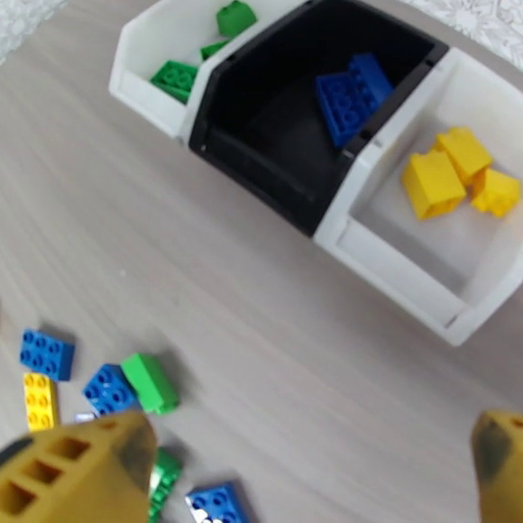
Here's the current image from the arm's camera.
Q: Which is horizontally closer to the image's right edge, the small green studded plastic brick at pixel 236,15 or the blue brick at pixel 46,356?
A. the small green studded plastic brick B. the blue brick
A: A. the small green studded plastic brick
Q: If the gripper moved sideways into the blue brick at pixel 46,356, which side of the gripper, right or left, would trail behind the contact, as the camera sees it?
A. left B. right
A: B. right
